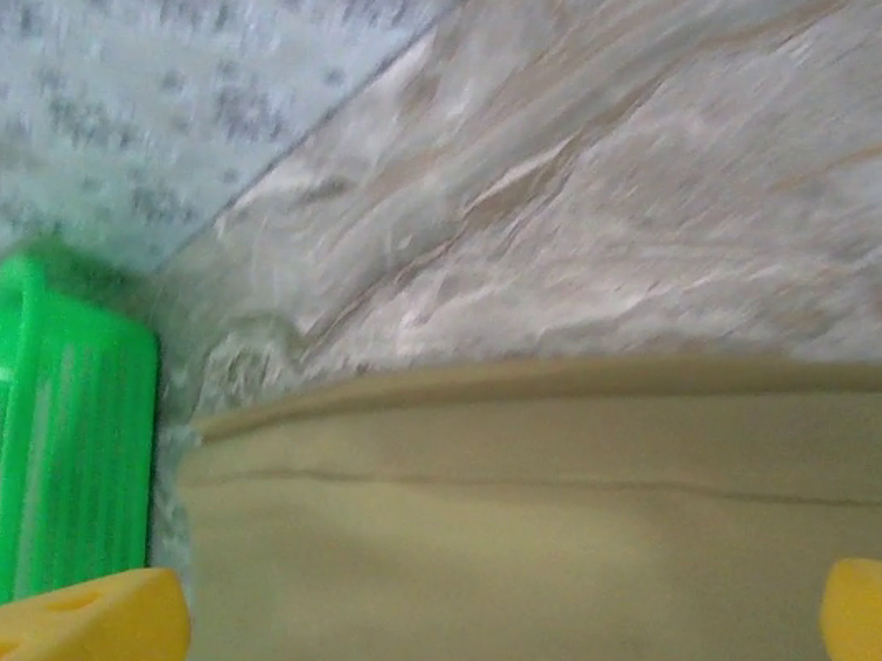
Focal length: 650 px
**The basket located at (61, 371), left of the hand or right of it?**
left

**Is the basket located at (61, 371) still farther away than 72 cm along the line the tool tip is pointing?**
No

